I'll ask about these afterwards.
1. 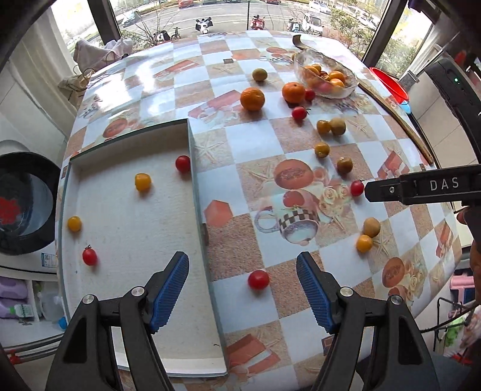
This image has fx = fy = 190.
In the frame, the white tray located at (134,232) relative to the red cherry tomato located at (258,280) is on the left.
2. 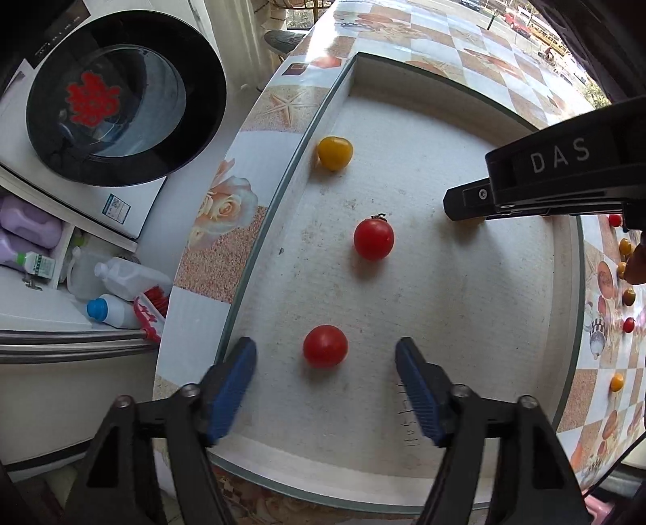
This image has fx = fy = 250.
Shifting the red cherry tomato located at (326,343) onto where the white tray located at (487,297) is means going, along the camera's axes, 0.10m right, 0.02m up and 0.02m forward.
